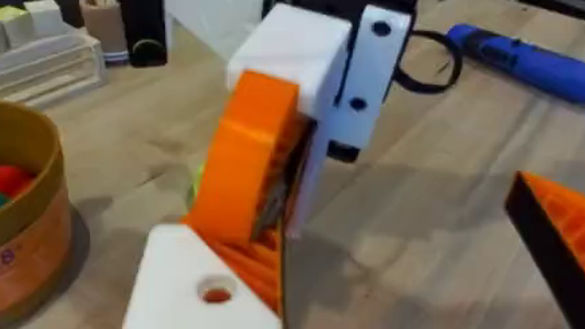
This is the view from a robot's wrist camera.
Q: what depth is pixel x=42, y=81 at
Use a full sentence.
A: The depth at pixel x=42, y=81 is 50.4 centimeters.
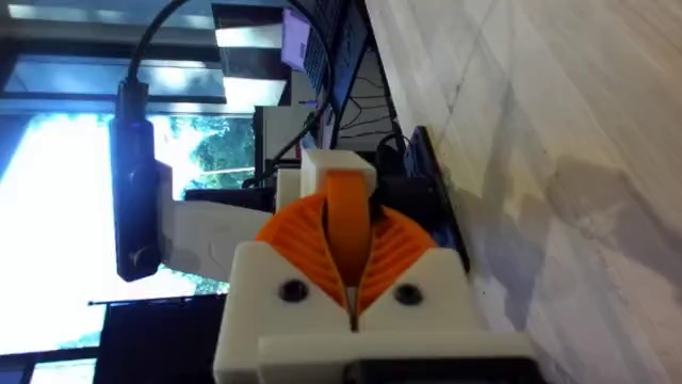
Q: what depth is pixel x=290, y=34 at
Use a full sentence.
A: The depth at pixel x=290, y=34 is 178.7 centimeters.
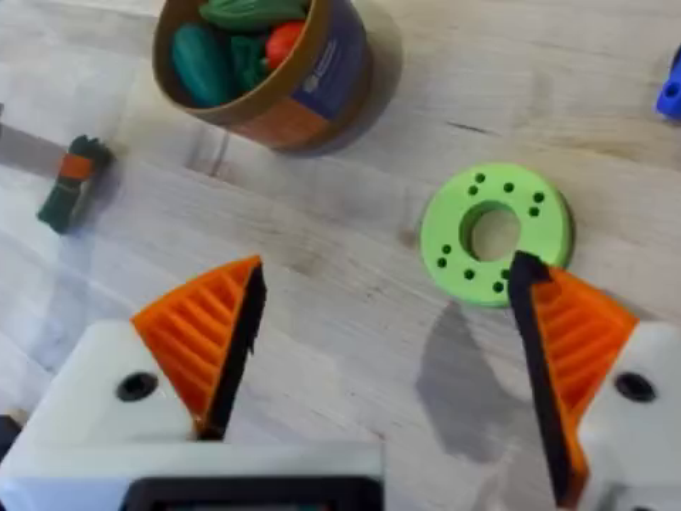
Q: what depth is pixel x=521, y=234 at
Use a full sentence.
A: The depth at pixel x=521, y=234 is 29.5 centimeters.
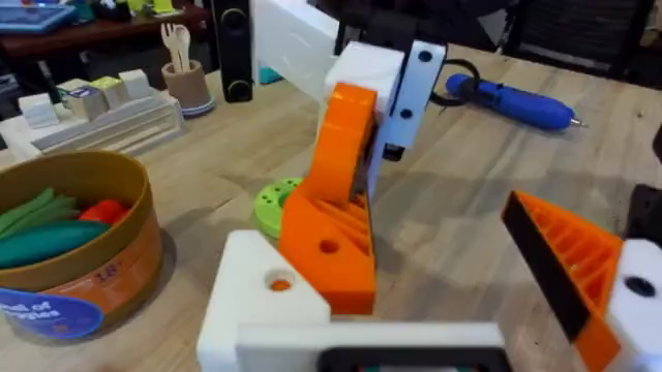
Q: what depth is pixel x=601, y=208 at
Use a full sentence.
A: The depth at pixel x=601, y=208 is 44.4 centimeters.
